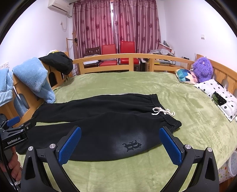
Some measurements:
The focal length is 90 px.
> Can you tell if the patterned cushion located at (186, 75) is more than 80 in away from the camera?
No.
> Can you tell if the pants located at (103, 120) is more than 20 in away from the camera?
No.
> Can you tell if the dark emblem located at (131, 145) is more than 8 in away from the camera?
Yes.
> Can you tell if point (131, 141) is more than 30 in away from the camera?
No.
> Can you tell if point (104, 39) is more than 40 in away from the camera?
Yes.
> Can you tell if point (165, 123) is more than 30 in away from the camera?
No.
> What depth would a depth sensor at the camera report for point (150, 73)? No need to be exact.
42 in.
